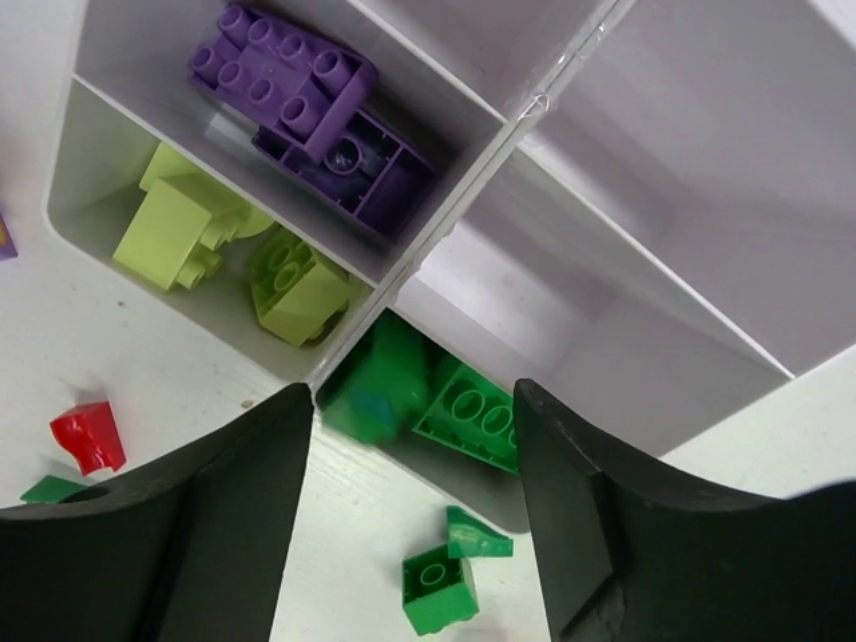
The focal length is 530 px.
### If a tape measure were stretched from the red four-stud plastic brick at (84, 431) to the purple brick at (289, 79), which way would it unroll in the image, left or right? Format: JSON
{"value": "right"}

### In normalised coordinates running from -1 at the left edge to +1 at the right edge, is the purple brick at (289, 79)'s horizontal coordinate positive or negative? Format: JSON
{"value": "negative"}

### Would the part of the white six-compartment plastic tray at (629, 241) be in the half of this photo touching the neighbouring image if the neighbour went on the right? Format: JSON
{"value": "yes"}

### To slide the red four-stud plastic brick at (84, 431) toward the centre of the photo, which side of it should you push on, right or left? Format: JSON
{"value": "left"}

